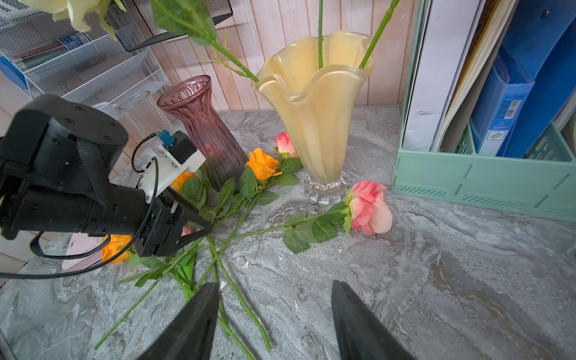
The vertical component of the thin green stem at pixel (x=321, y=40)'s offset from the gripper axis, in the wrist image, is 4.8 inches up.
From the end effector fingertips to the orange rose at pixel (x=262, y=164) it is 12.7 inches.
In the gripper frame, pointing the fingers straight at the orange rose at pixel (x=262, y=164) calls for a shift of 1.2 inches left and 2.8 inches down.
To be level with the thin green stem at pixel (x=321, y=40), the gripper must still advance 10.6 inches.
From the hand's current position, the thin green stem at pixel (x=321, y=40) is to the right.
